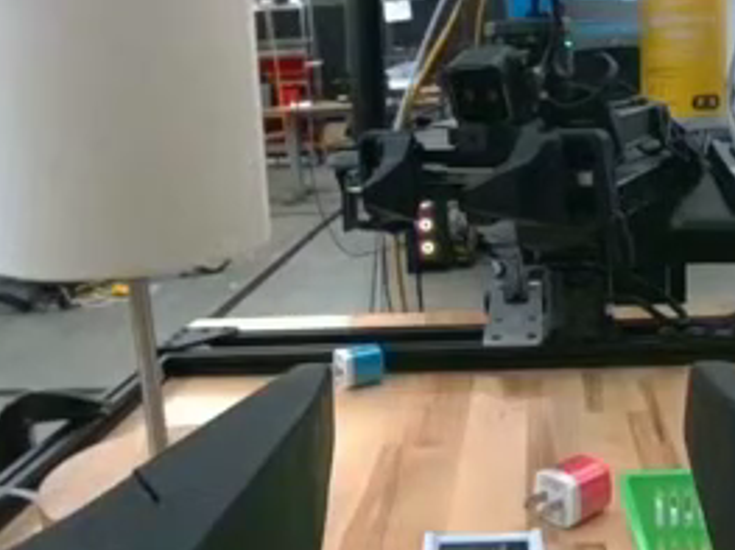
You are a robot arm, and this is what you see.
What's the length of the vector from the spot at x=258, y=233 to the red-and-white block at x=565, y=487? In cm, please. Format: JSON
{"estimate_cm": 22.3}
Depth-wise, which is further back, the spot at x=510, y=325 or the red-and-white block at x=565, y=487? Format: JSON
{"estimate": "spot at x=510, y=325"}
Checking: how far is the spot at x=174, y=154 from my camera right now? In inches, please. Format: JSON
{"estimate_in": 17.8}
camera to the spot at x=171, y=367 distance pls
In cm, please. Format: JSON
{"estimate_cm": 81.5}
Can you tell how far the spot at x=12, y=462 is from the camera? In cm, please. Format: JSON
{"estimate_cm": 66.3}
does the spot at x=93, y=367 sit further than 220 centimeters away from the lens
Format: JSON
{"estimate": true}
